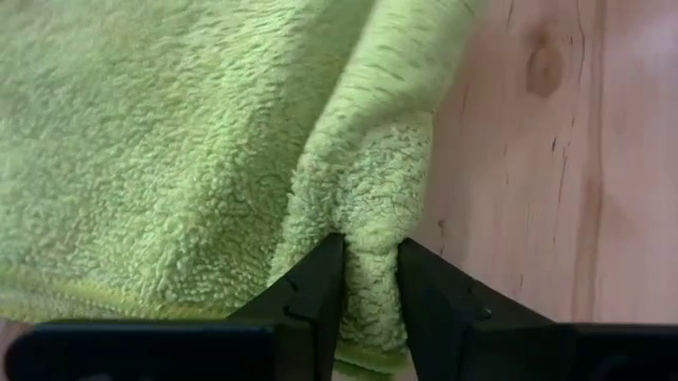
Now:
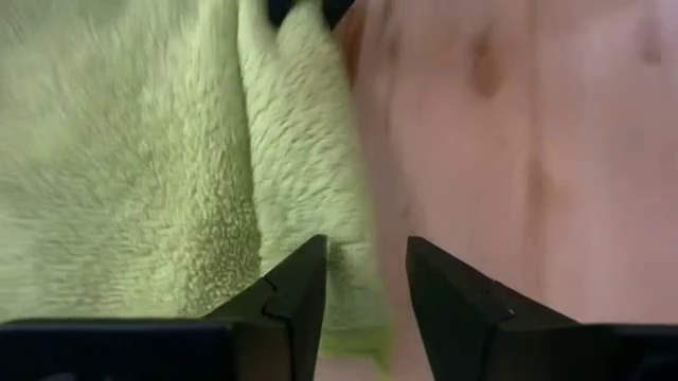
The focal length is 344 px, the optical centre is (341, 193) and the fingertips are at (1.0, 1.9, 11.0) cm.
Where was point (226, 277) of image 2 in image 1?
[218, 261]
